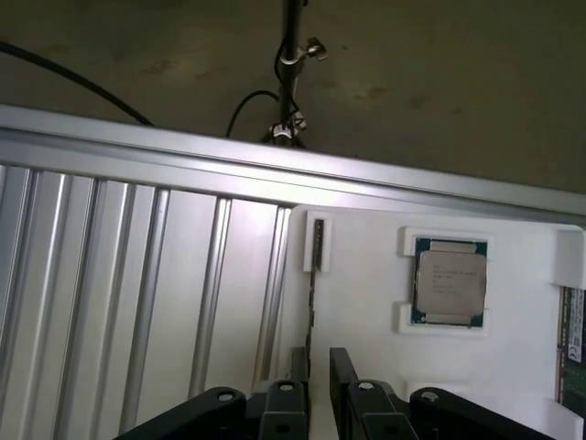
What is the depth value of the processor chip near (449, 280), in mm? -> It's 217 millimeters away.
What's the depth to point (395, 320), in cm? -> It's 22.6 centimeters away.
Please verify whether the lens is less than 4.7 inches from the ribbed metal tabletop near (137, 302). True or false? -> false
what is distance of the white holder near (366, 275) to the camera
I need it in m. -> I'd estimate 0.227 meters.
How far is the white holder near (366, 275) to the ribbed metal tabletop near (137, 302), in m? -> It's about 0.146 meters.
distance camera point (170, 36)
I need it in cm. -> About 110.4 centimeters from the camera.
